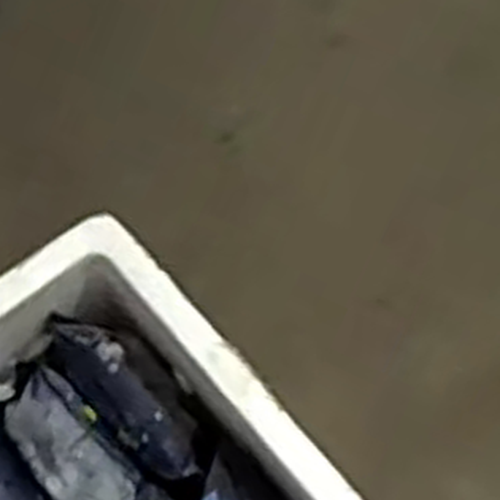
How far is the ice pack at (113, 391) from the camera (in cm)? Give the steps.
Edge pixels: (55, 319), (198, 476)
Physical size ≈ 16.4 cm
Size in the image = √((198 − 55)² + (476 − 319)²) = 212 px
Focal length ≈ 1100 px
Depth = focal length × physical size ÷ size in the image = 1100 × 16.4 ÷ 212 = 85.1 cm
